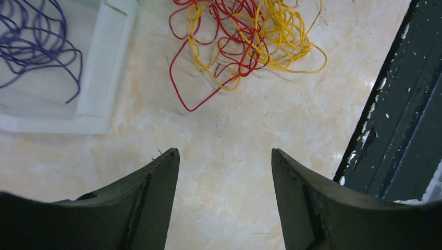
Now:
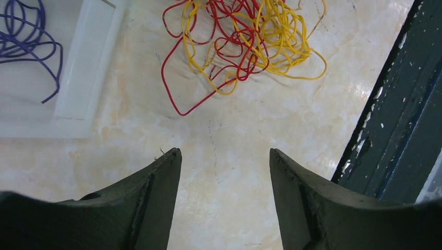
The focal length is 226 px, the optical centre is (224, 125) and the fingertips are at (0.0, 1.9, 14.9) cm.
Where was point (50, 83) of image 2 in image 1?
[72, 85]
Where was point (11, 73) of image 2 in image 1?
[40, 78]
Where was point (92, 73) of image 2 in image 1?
[108, 75]
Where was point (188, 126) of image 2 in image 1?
[196, 121]
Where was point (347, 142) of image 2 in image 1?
[352, 133]
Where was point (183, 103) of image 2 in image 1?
[191, 100]
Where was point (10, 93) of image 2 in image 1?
[39, 96]
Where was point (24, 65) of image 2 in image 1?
[50, 71]
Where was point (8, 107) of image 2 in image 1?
[38, 107]
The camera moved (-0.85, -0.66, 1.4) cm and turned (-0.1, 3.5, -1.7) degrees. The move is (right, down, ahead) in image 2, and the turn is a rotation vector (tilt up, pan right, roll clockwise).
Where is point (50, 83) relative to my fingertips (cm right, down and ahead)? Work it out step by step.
In image 1: (72, 85)
Lens distortion: small
Without the rotation = (72, 85) rotated by (0.1, -3.5, 1.7) degrees = (52, 78)
Parallax in y = 78 − 83 = -5 px, too small to triangulate
Estimated depth ≈ 19.1 cm
Right of the camera ≈ -14.9 cm
Down from the camera ≈ -3.6 cm
Offset = (right, down, depth) − fingertips = (-14.9, -3.6, 19.1) − (0.0, 1.9, 14.9) = (-14.9, -5.5, 4.2) cm
Would closing now pinch that exact spot? no
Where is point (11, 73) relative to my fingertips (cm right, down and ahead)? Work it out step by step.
In image 1: (40, 78)
Lens distortion: small
Without the rotation = (40, 78) rotated by (0.1, -3.5, 1.7) degrees = (17, 69)
Parallax in x = 17 − 11 = 6 px, too small to triangulate
Estimated depth ≈ 18.3 cm
Right of the camera ≈ -17.5 cm
Down from the camera ≈ -4.2 cm
Offset = (right, down, depth) − fingertips = (-17.5, -4.2, 18.3) − (0.0, 1.9, 14.9) = (-17.5, -6.1, 3.4) cm
Would closing now pinch that exact spot? no
